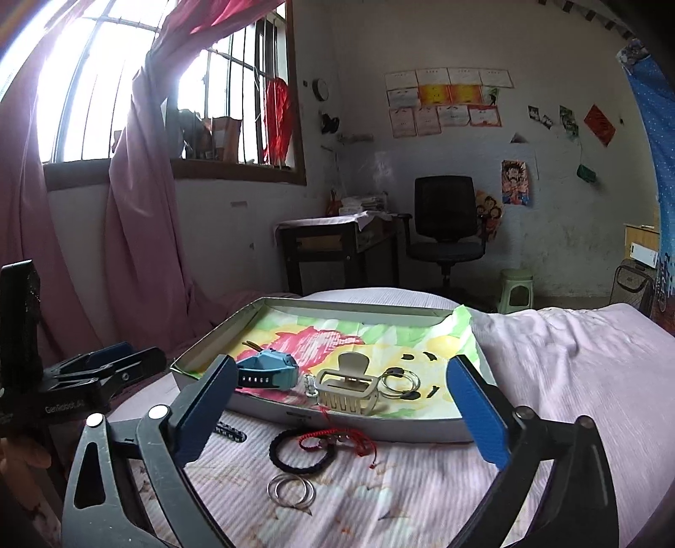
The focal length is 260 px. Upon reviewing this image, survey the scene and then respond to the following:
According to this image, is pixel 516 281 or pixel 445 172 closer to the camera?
pixel 516 281

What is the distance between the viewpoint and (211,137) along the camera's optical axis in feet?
2.700

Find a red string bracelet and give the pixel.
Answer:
(338, 439)

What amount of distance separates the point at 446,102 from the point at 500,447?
2362 mm

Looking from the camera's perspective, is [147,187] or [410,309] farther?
[147,187]

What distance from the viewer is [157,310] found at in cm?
53.7

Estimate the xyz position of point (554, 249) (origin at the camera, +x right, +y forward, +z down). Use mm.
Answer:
(1787, 1595, -296)

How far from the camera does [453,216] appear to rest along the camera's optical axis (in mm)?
1654

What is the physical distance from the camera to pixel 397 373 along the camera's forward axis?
11.55 inches

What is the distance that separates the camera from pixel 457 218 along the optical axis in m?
1.642

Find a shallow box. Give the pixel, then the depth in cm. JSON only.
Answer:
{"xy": [422, 430], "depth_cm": 18.5}

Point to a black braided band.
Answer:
(302, 453)

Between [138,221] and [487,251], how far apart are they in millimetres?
2179

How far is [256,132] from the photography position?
1.176m

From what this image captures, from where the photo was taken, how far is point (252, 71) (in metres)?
1.029

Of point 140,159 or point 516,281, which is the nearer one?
point 140,159

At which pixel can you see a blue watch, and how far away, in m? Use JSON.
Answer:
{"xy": [270, 371], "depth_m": 0.237}

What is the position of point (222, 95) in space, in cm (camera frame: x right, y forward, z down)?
(-56.7, 91.5, -91.9)

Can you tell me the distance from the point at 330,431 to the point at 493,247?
2.099 metres

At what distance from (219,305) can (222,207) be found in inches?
14.67

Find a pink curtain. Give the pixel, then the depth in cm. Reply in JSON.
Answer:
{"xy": [139, 211], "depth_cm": 48.3}

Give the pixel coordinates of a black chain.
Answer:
(230, 430)

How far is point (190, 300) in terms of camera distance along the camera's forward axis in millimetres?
654
